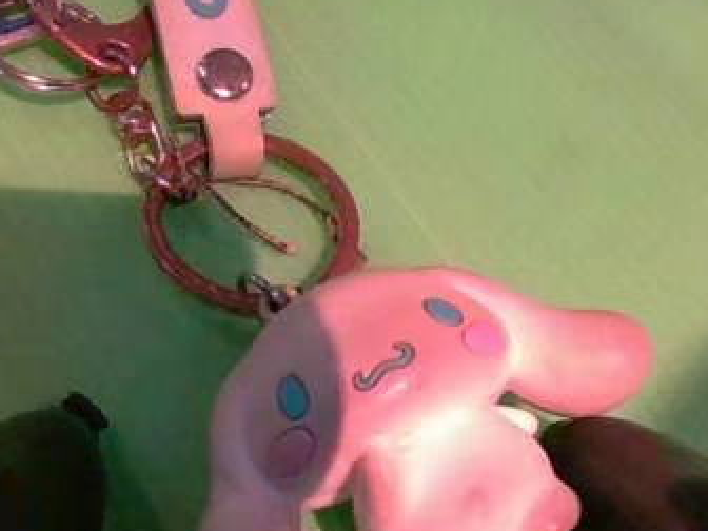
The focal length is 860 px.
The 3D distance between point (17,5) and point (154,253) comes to 1.8 inches.
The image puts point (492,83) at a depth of 5.6 inches.
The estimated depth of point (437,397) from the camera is 3.5 inches.
